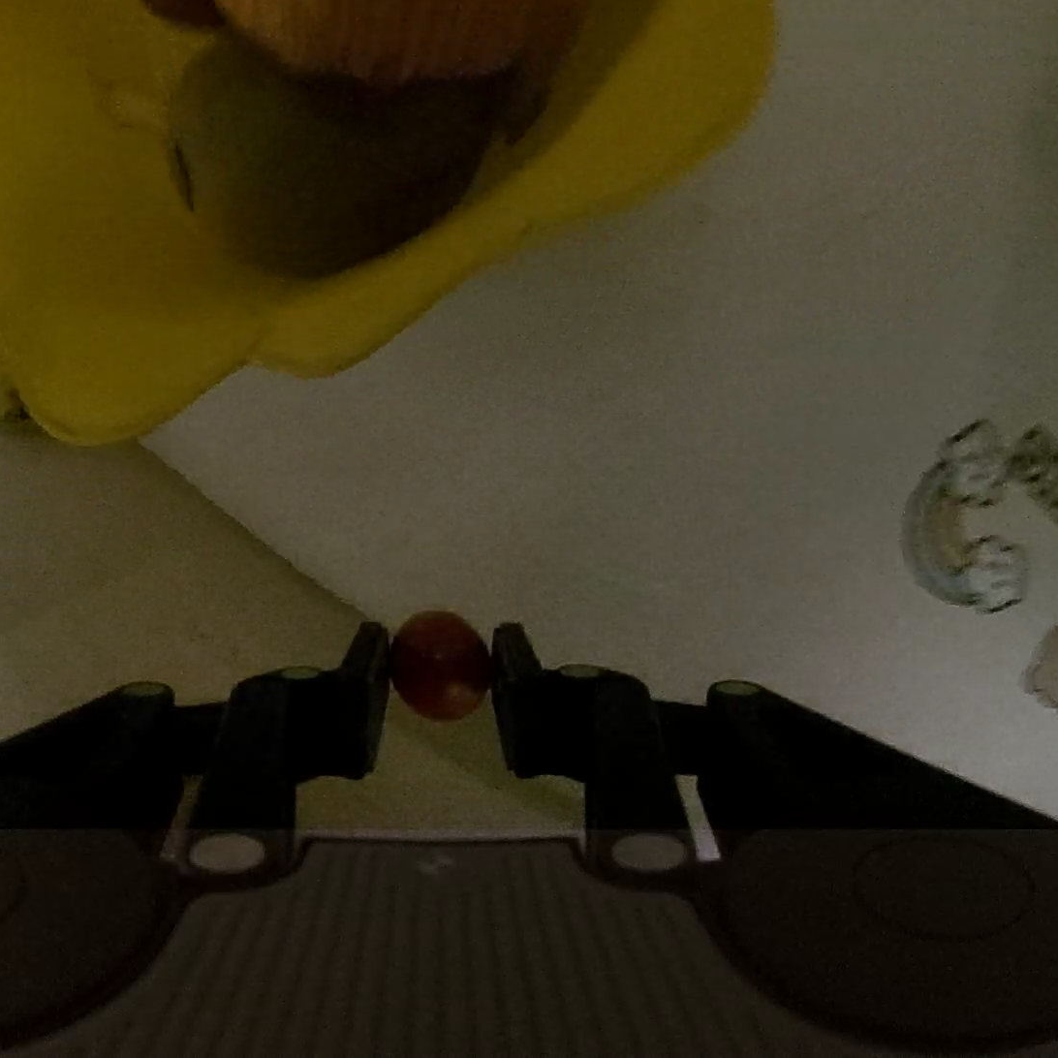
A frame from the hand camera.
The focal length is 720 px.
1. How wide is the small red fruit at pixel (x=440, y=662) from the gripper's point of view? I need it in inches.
0.9
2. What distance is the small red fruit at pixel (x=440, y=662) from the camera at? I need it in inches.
5.3
